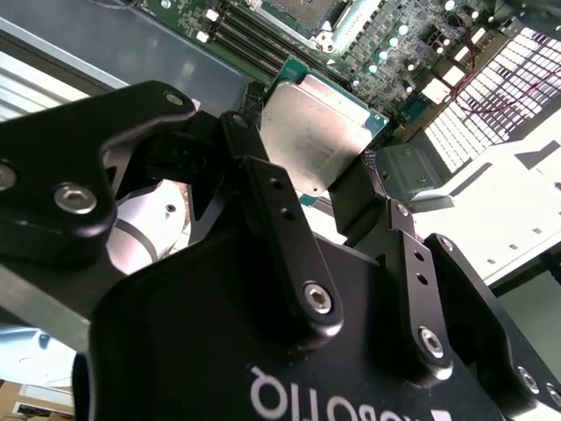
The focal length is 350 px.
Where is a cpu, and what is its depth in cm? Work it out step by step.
Pixel: (320, 140)
Endpoints: (264, 102), (352, 160)
Size in the image = sqrt((352 - 264)^2 + (160 - 102)^2) = 105 px
Actual size ≈ 4.8 cm
Distance = focal length * actual size / size in the image = 350 * 4.8 / 105 = 16.0 cm
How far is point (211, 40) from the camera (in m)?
0.32
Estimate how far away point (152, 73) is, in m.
0.35
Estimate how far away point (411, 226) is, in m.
0.12
